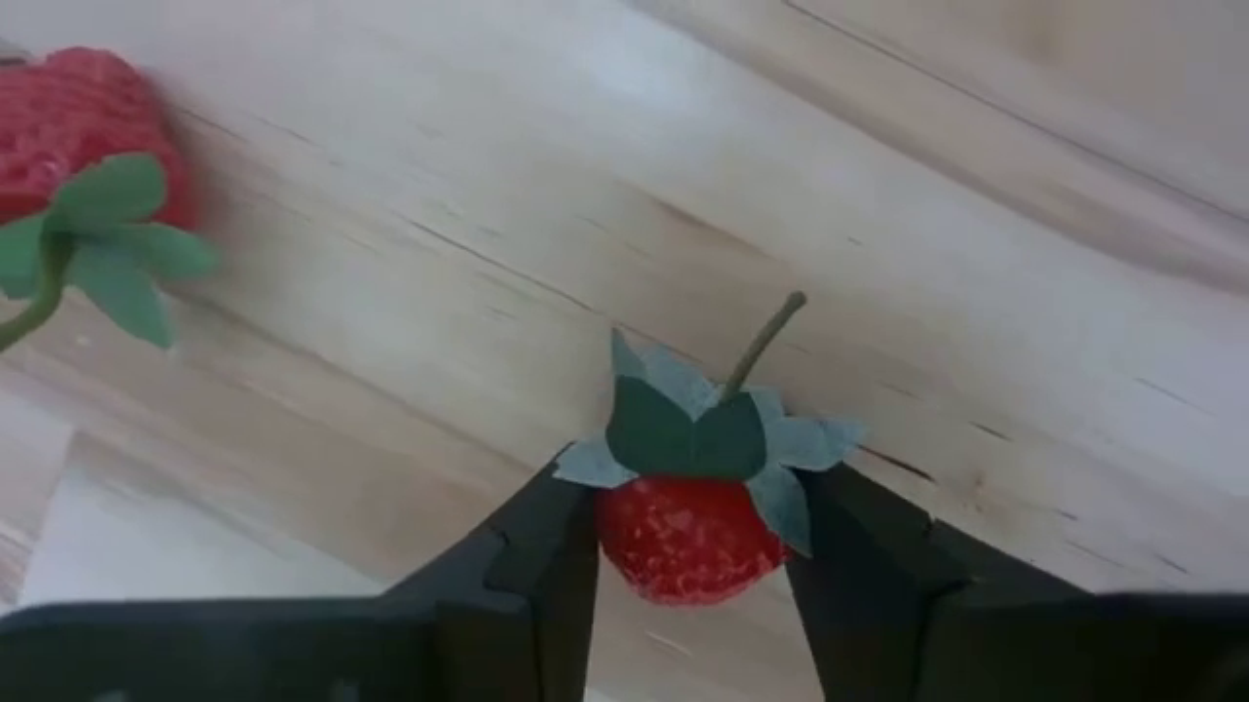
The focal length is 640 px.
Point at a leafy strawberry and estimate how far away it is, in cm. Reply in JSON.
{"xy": [705, 523], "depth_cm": 9.0}
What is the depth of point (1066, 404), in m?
0.10
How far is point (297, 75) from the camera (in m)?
0.11
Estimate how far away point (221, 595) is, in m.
0.13
